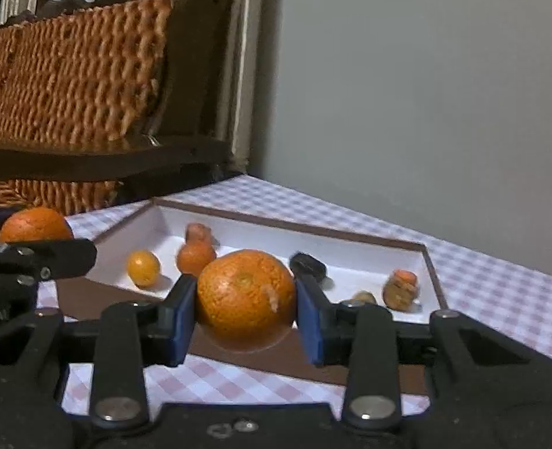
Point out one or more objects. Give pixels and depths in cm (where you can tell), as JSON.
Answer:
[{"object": "dark fruit", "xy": [307, 266]}, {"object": "tray", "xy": [292, 227], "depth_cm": 48.5}]

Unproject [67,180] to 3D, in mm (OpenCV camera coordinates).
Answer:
(-299, -59, 565)

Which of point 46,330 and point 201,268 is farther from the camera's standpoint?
point 201,268

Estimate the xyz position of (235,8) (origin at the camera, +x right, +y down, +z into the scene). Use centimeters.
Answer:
(-7.5, -41.6, 75.5)

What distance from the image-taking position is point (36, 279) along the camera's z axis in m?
0.150

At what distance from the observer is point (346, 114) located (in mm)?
723

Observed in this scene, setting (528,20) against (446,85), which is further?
(446,85)

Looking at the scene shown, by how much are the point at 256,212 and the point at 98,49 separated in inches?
21.50

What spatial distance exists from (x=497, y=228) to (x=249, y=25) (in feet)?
1.868

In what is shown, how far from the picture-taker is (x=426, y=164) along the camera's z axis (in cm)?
64.8

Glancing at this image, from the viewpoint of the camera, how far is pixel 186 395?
281 mm

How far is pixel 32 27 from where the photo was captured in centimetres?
110.1

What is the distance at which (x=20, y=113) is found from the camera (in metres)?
1.048

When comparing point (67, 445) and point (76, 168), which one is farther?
point (76, 168)

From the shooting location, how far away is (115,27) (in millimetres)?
802

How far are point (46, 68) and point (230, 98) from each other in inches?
23.44

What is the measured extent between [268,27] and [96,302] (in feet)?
2.174

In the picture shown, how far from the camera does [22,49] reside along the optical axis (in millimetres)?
1131
